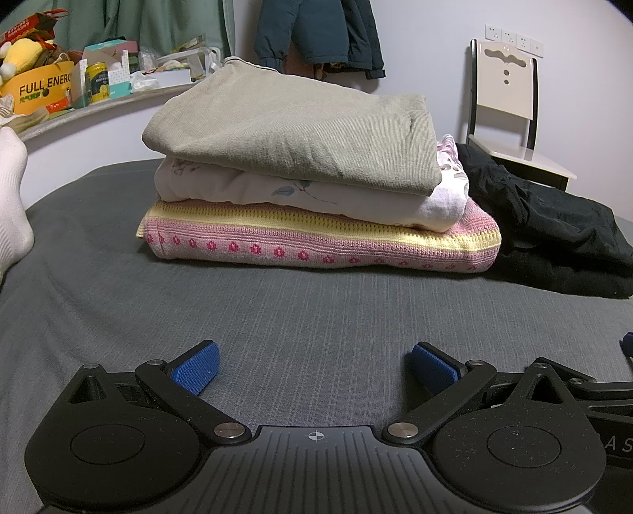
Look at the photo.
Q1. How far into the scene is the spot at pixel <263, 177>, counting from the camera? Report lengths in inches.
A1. I'd estimate 6.7 inches.

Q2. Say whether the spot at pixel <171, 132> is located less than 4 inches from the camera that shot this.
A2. no

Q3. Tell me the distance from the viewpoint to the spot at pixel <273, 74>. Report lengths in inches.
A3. The camera is 9.6 inches from the spot at pixel <273, 74>.

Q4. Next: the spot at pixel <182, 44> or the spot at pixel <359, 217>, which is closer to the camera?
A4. It looks like the spot at pixel <359, 217> is nearer.

